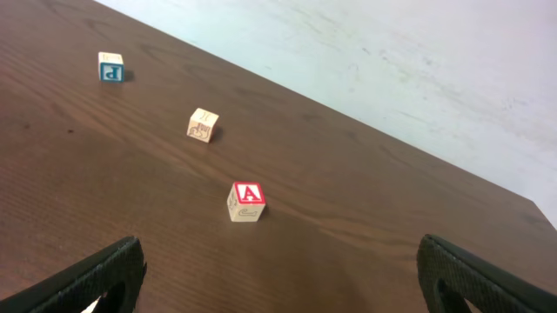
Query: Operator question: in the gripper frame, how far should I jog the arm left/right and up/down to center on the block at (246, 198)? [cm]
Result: 3.1 cm left; 8.8 cm down
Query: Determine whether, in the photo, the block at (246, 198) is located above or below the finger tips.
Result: above
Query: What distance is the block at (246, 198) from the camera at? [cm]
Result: 28.8 cm
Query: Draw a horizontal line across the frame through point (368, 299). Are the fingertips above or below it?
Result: above
